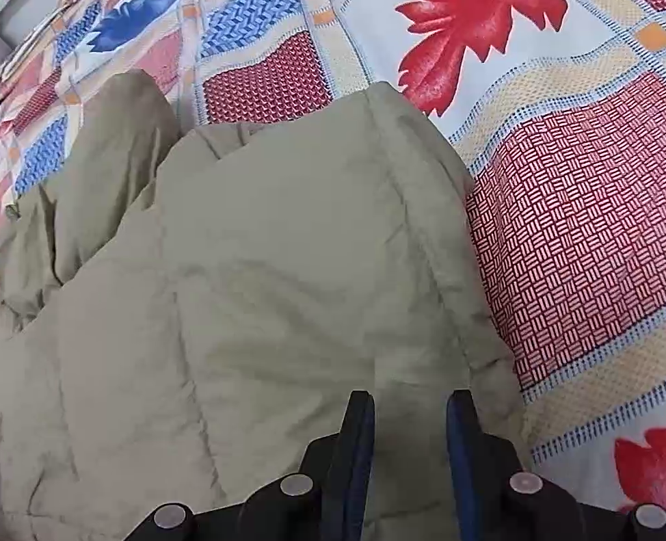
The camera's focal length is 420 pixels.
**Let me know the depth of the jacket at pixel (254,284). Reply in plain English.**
From the viewpoint of this photo, the jacket at pixel (254,284) is 14.6 cm away.

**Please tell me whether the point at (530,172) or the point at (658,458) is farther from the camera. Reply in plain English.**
From the camera's viewpoint, the farther of the point at (530,172) and the point at (658,458) is the point at (530,172).

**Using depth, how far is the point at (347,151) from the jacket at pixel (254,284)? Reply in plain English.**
The Euclidean distance from the point at (347,151) to the jacket at pixel (254,284) measures 5.7 cm.

